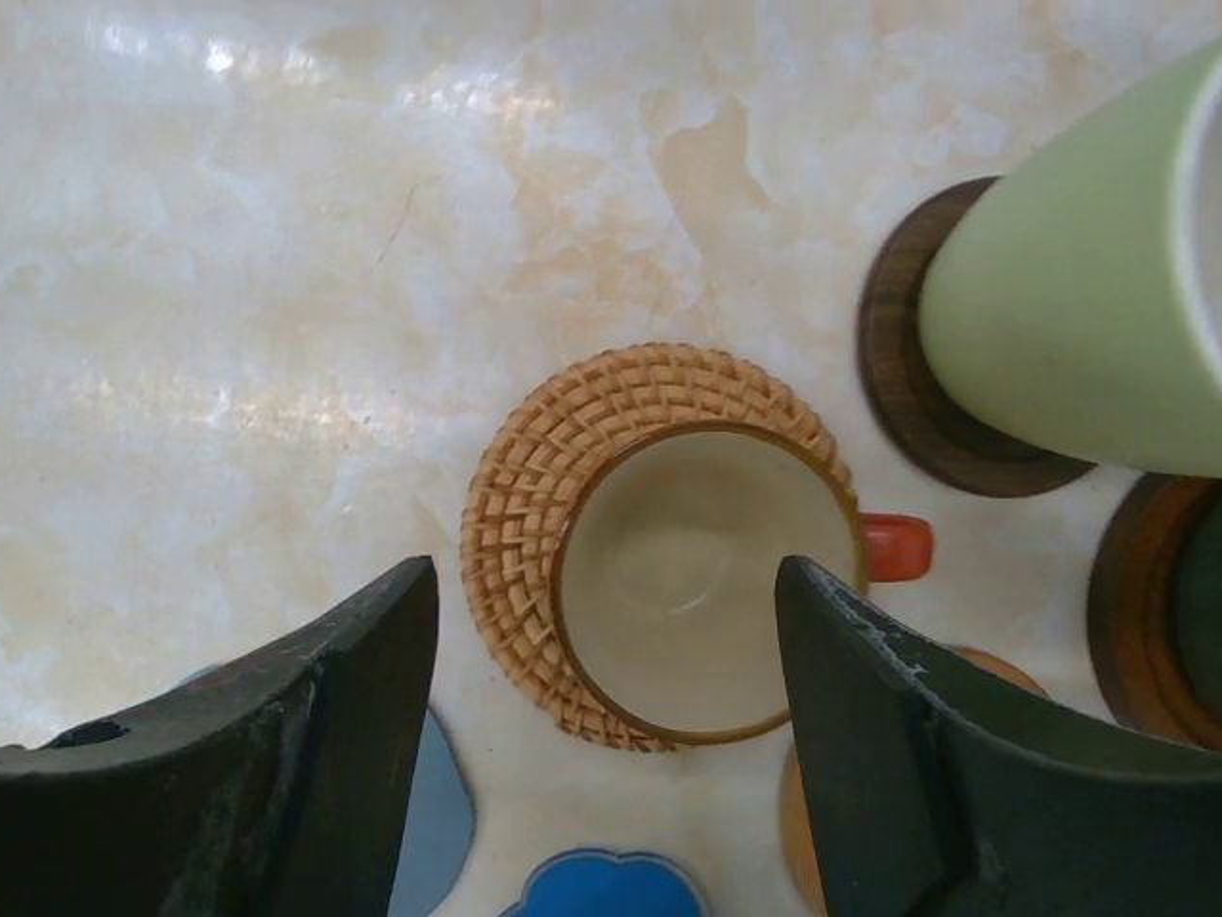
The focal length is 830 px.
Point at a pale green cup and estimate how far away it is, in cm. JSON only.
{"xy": [1184, 281], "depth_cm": 12.2}
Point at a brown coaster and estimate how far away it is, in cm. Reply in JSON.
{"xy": [986, 463], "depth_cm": 22.9}
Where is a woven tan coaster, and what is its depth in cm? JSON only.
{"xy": [650, 386], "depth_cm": 21.7}
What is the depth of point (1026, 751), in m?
0.068
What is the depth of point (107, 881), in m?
0.054
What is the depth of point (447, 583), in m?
0.216
